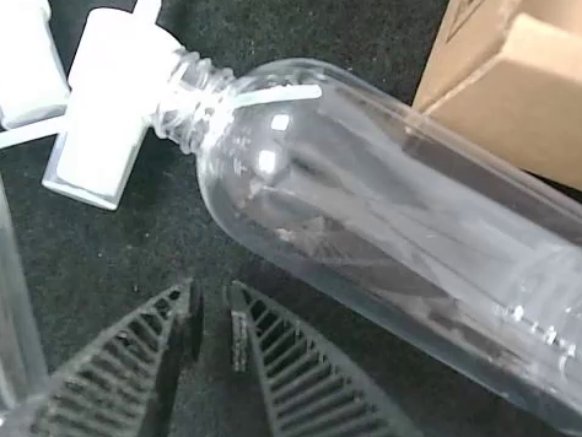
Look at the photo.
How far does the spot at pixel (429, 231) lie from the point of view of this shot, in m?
about 0.122 m

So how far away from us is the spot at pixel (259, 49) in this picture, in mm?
about 144 mm

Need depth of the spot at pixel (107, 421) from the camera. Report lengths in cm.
about 9.0 cm

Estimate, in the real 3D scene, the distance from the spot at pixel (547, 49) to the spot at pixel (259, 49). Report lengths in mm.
about 73 mm

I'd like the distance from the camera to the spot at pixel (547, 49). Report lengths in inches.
about 3.6 in

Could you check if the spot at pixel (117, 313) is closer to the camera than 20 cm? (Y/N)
Y

